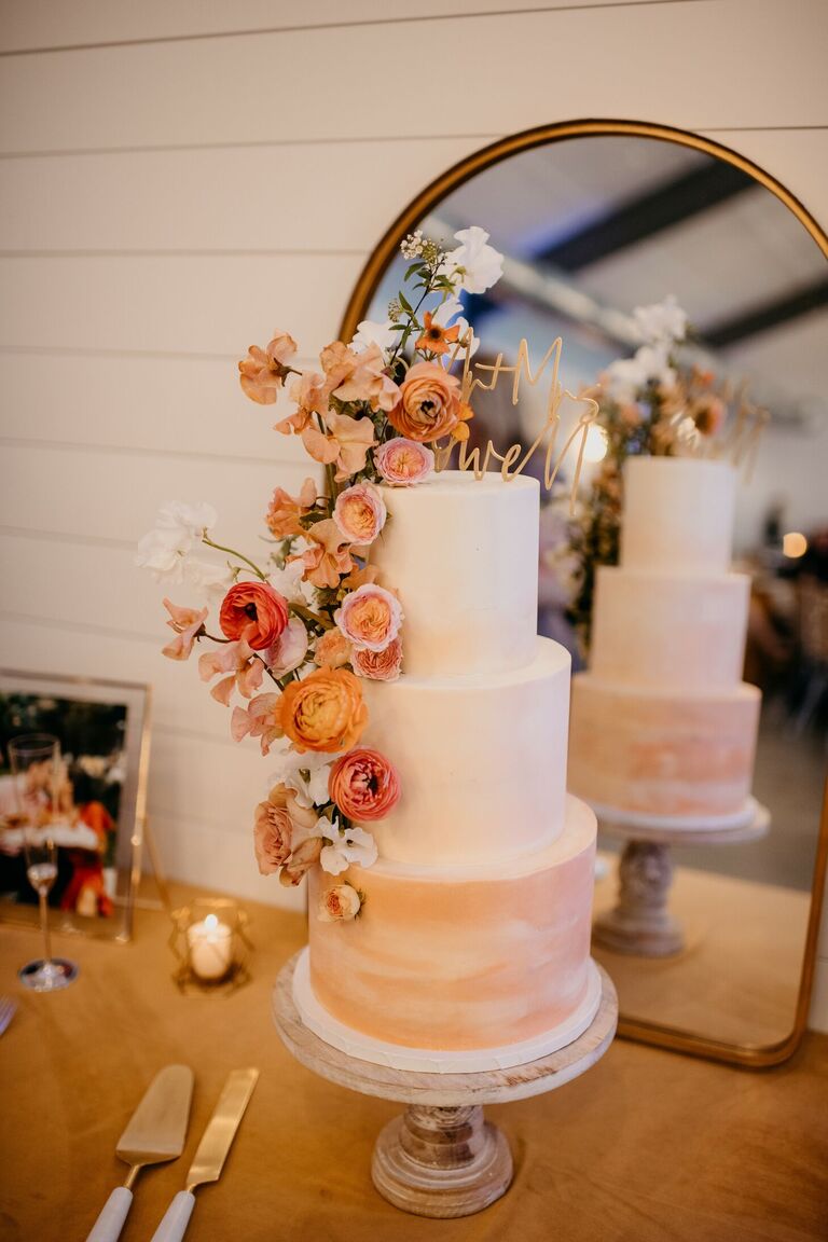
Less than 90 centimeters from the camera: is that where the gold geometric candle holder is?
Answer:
No.
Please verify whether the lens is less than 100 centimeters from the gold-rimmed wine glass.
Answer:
No.
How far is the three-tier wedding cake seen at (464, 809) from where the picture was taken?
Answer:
106 centimeters.
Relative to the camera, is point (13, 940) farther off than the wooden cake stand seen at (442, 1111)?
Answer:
Yes.
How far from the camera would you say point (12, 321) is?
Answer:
156 centimeters.
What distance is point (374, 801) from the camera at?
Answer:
103 centimeters.
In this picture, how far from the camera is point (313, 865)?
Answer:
108 centimeters.
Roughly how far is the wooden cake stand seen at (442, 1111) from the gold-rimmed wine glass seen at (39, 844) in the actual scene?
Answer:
47 centimeters.
